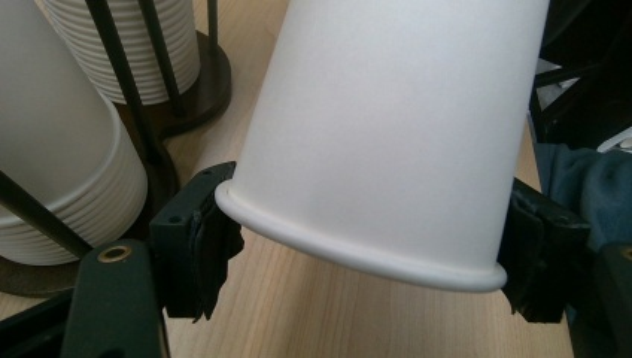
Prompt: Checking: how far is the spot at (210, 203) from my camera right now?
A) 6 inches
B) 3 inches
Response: B

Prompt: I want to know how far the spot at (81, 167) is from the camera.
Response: 5 inches

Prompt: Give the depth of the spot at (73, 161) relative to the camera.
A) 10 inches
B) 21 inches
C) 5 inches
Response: C

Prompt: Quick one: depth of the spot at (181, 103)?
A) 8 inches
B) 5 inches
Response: A

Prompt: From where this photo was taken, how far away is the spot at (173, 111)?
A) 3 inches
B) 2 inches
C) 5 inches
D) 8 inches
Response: D

